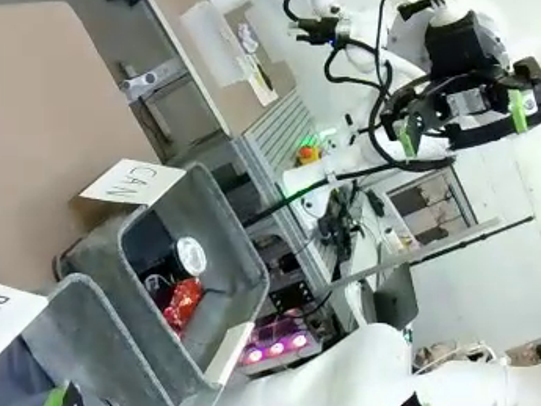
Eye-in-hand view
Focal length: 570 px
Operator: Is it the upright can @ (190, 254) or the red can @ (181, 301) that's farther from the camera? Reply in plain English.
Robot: The upright can is more distant.
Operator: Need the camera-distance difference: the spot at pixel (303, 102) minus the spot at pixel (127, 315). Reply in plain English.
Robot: My estimate is 259.7 cm.
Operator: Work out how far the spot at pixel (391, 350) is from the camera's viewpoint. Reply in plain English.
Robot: Its depth is about 81.5 cm.
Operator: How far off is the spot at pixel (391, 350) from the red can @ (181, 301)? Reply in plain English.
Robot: I get 32.2 cm.
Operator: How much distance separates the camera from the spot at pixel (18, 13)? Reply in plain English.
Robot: The spot at pixel (18, 13) sits about 74.6 cm away.
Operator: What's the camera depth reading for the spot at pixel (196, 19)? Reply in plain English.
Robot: 206.6 cm or so.
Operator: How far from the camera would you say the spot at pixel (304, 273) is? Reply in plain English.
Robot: Its depth is about 206.7 cm.
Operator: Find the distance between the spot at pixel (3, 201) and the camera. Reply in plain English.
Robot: Depth: 58.5 cm.
